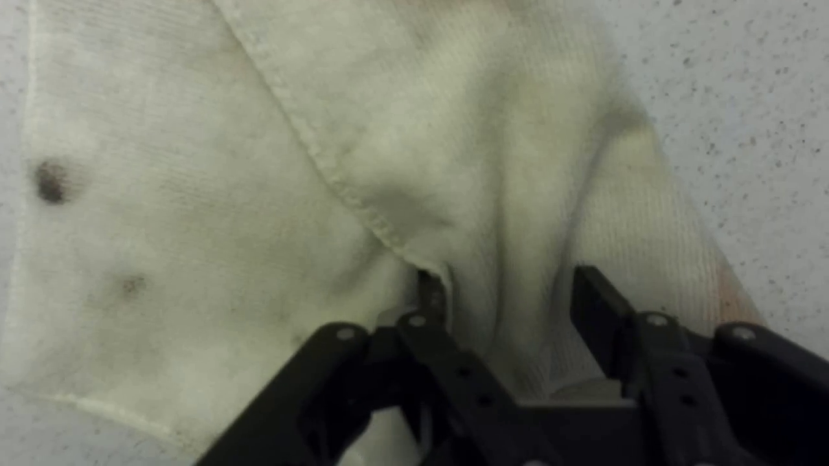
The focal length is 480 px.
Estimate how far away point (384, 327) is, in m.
0.13
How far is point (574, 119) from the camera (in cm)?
14.7
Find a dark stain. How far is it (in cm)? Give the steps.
Location: (50, 172)
Edge pixels: (50, 161), (50, 203)
Size in the image = 203 - 161 = 42 px
Real size ≈ 1.4 cm
Distance from the camera = focal length * real size / size in the image = 480 * 1.4 / 42 = 16.0 cm
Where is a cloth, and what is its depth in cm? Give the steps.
Location: (292, 149)
Edge pixels: (19, 225), (701, 225)
Size in the image = 701 - 19 = 682 px
Real size ≈ 22.7 cm
Distance from the camera = focal length * real size / size in the image = 480 * 22.7 / 682 = 16.0 cm
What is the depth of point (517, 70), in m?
0.15
